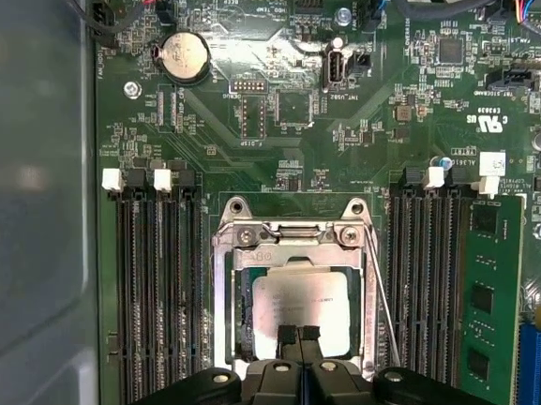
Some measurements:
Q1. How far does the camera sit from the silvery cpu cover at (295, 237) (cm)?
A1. 16.7 cm

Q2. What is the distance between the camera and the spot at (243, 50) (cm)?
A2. 16.7 cm

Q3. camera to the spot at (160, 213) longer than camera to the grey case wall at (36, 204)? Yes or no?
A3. yes

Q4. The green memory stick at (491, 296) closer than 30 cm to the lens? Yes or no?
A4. yes

